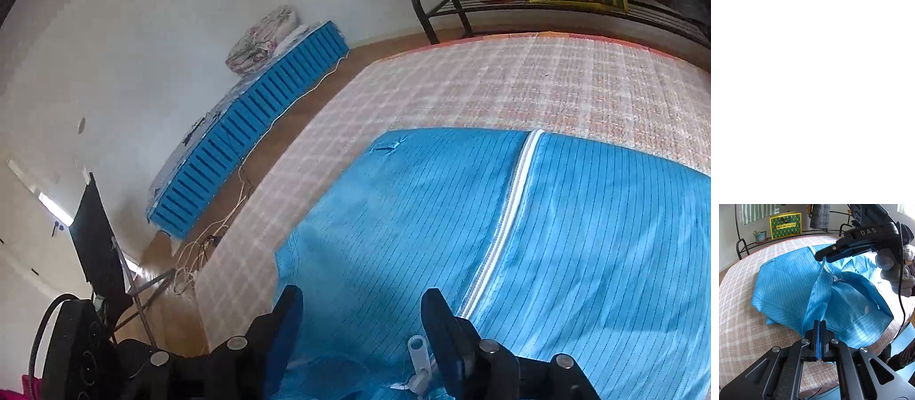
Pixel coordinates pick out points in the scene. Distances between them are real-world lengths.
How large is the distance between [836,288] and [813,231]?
1.22 meters

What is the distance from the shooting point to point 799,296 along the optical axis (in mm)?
175

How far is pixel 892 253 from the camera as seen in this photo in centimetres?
9.7

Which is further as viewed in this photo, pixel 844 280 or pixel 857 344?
pixel 844 280

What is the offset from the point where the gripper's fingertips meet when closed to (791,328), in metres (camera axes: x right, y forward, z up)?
(-0.047, 0.021, -0.014)

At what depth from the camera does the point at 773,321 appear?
16.8cm

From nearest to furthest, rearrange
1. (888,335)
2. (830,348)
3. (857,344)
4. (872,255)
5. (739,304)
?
(830,348)
(857,344)
(888,335)
(739,304)
(872,255)

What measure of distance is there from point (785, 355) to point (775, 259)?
0.27 metres

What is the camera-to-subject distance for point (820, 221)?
2.212 feet

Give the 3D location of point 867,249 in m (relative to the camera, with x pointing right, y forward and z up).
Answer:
(0.095, 0.134, 0.097)

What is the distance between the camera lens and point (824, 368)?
0.13 m

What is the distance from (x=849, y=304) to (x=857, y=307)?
1.5 centimetres

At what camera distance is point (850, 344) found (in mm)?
124

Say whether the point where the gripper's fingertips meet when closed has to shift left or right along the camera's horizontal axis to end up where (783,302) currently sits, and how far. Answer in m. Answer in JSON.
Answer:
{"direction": "left", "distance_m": 0.067}

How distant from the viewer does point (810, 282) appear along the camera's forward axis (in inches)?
7.49

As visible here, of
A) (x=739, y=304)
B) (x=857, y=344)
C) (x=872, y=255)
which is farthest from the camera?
(x=872, y=255)

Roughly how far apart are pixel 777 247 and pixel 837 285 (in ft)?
1.38

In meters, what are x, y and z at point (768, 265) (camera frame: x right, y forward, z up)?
(-0.141, 0.230, 0.105)

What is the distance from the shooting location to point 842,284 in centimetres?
18.8

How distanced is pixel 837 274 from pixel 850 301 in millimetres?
82

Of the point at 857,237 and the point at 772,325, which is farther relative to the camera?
the point at 772,325

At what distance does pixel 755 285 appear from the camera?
19.2 cm

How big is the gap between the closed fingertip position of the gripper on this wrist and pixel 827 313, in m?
0.03

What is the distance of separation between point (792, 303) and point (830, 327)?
3.21 inches

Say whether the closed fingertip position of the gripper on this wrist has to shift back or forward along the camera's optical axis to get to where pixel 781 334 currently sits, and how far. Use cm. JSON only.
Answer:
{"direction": "forward", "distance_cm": 3.1}

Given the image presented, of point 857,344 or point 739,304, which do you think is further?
point 739,304

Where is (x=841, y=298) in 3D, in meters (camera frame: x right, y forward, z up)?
(0.044, 0.163, 0.006)
